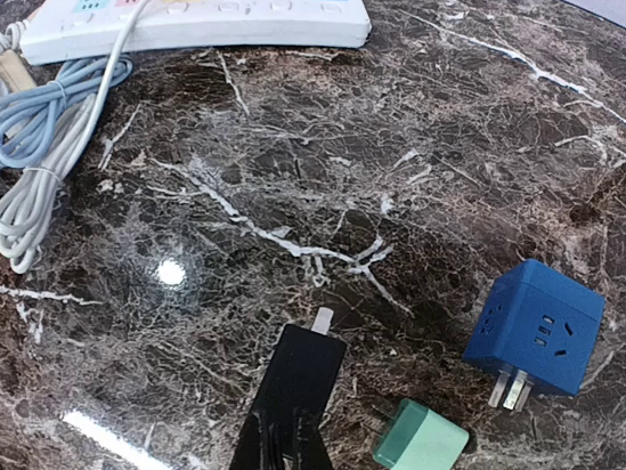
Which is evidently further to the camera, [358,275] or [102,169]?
[102,169]

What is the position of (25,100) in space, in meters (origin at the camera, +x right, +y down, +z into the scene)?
(-0.223, -0.105, 0.235)

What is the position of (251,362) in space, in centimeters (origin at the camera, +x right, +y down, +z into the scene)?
(-3.9, 8.2, 24.0)

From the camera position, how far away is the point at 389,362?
0.769 feet

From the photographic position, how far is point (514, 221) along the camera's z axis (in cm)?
25.8

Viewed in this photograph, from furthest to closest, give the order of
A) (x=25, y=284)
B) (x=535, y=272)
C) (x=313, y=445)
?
(x=25, y=284)
(x=535, y=272)
(x=313, y=445)

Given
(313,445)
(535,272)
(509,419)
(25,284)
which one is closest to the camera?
(313,445)

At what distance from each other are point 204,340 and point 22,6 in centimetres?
60.0

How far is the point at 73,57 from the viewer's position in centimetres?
26.5

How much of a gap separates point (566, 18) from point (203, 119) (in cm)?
40.1

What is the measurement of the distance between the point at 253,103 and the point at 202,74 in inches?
2.50

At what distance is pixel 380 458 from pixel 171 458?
0.447 ft

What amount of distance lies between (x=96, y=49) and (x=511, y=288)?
34.8 cm

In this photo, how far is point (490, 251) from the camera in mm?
253

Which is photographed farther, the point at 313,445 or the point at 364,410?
the point at 364,410

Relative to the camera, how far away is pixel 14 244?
0.750 feet

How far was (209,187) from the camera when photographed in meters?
0.282

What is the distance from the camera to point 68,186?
0.964ft

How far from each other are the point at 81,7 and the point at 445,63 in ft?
1.066

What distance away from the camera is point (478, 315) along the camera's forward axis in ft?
0.786

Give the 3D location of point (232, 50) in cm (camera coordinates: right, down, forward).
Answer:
(-7.3, -17.0, 32.8)

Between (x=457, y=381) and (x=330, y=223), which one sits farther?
(x=330, y=223)

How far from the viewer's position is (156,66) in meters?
0.330
